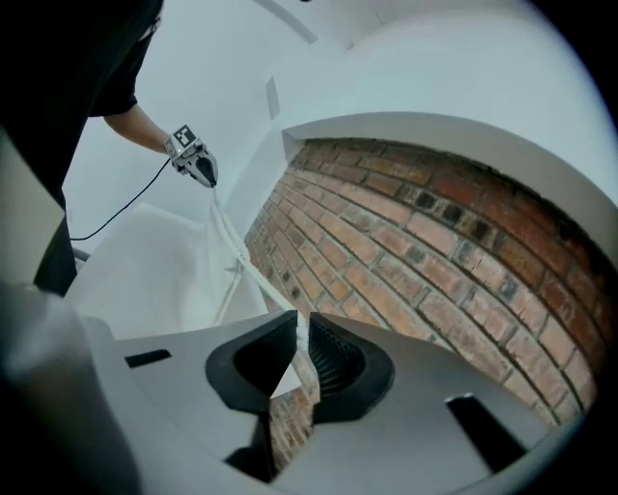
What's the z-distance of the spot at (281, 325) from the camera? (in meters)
It's about 0.085 meters away.
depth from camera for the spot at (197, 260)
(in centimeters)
I'd estimate 50.7 centimeters.
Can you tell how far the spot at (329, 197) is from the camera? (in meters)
0.493 meters, roughly.
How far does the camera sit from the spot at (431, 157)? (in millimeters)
That's 275 millimeters.
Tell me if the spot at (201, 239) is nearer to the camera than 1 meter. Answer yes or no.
yes
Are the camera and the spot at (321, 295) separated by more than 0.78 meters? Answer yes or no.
no
